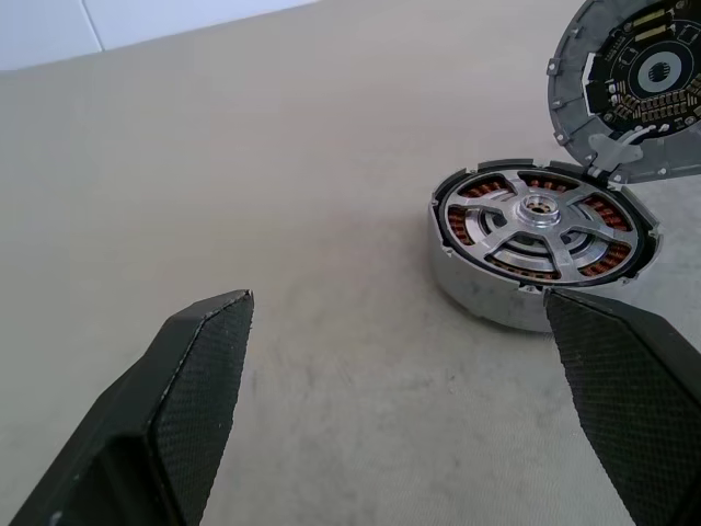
**Between the round lid at (646, 88) and the point at (214, 385), what's closest to the camera?**
point at (214, 385)

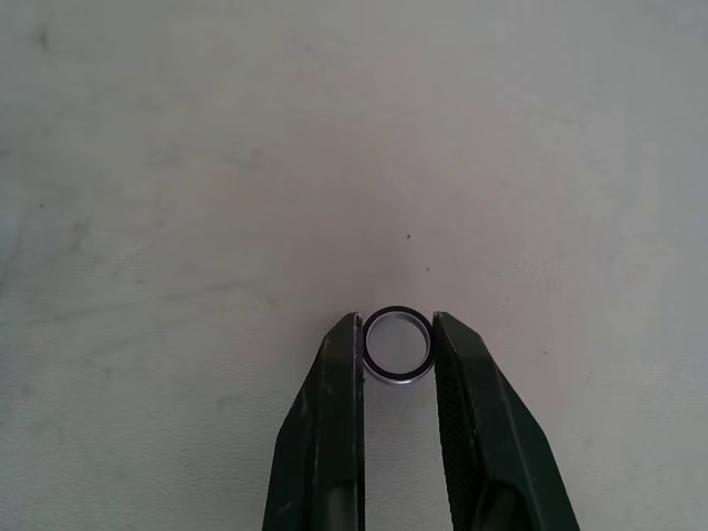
**Between the point at (666, 505) and the point at (460, 388), what's closest to the camera?**
point at (460, 388)

